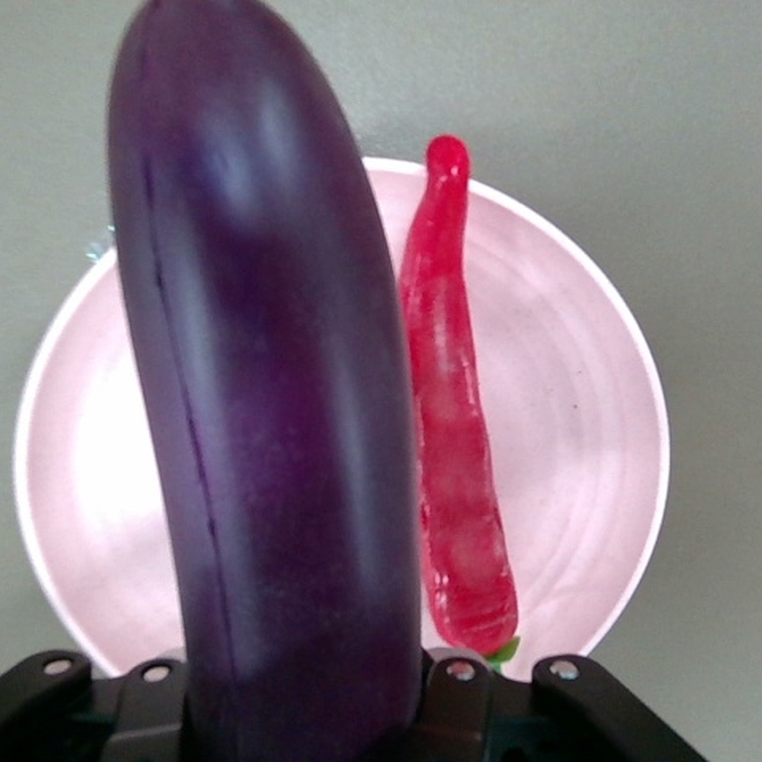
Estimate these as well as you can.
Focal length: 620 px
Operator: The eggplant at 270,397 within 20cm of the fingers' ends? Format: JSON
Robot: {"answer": true}
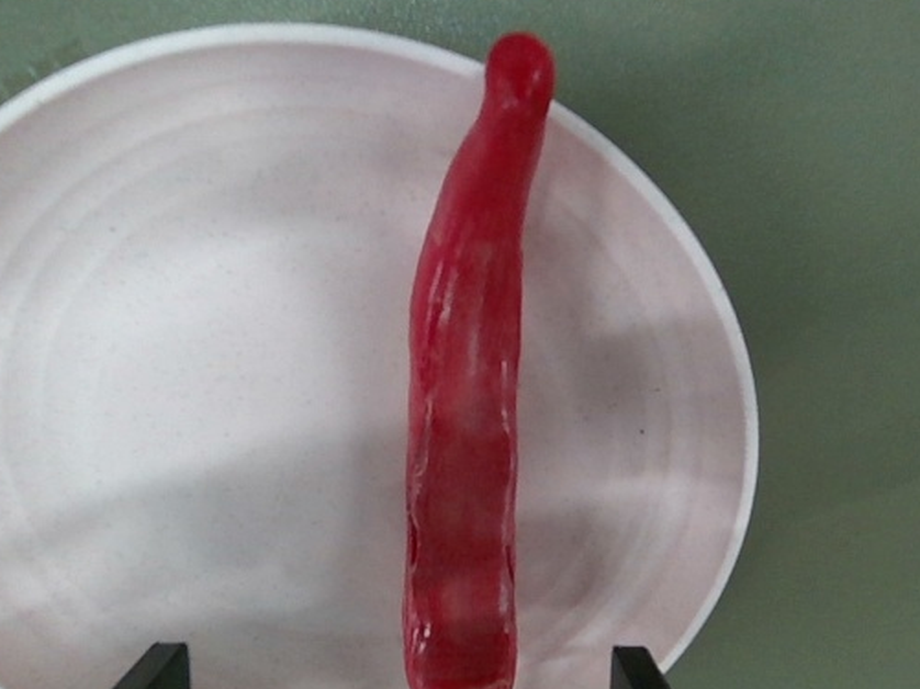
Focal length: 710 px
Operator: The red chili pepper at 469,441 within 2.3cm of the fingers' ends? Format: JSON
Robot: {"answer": false}
